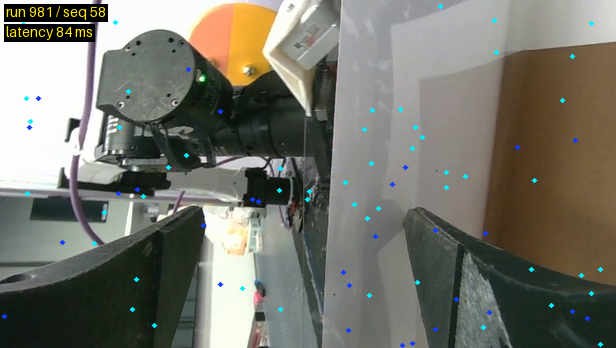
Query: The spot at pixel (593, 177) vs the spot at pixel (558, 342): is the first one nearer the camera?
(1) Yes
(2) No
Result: (2) No
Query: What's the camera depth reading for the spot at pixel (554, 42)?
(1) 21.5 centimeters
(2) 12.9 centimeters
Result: (1) 21.5 centimeters
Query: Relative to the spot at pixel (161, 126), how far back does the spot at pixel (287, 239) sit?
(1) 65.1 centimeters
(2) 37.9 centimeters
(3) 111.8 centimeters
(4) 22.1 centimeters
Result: (1) 65.1 centimeters
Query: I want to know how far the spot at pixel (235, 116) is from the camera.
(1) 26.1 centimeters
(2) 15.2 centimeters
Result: (1) 26.1 centimeters
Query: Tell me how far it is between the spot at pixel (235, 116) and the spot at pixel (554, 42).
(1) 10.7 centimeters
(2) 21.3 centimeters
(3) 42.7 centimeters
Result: (2) 21.3 centimeters
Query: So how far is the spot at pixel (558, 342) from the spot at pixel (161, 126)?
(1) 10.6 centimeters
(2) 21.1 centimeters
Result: (2) 21.1 centimeters
